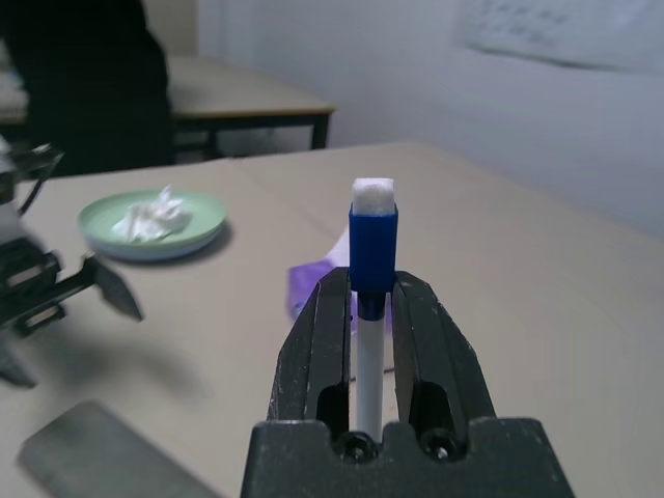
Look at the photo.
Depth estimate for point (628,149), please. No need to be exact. about 1153 mm
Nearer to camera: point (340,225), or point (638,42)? point (340,225)
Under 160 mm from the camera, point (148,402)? no
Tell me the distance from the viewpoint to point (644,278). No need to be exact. about 657 mm
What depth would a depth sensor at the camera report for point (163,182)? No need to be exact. about 759 mm
